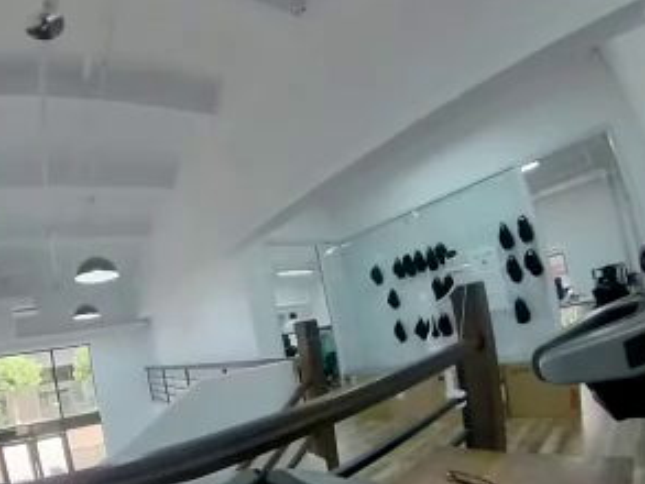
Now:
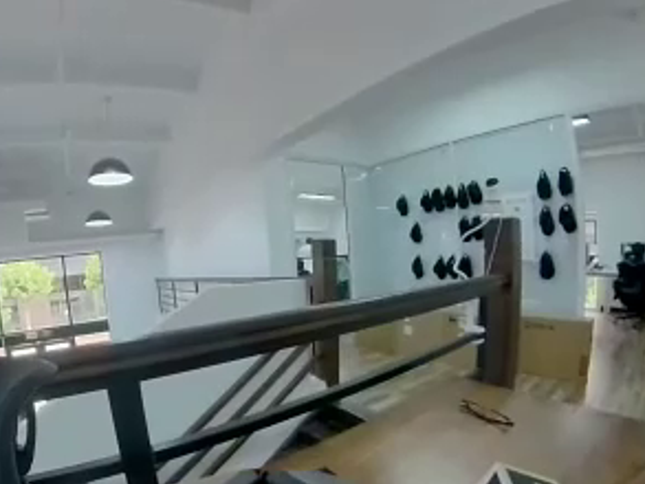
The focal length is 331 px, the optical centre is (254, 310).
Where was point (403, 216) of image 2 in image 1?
[379, 285]
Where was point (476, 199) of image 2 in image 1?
[444, 259]
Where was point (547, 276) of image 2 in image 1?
[523, 320]
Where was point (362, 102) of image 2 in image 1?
[325, 190]
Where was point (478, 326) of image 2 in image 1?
[459, 390]
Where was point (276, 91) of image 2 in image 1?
[246, 185]
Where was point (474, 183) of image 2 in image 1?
[440, 245]
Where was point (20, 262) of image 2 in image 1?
[9, 357]
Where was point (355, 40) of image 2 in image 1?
[313, 135]
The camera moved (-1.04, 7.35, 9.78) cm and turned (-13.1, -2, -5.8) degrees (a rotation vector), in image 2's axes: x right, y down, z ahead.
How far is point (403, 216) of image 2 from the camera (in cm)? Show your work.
Same point in image 1: (379, 285)
Lens distortion: too large to triangulate
Depth ≈ 375.9 cm
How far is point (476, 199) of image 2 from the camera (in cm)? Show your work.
Same point in image 1: (444, 259)
Lens distortion: too large to triangulate
Depth ≈ 294.3 cm
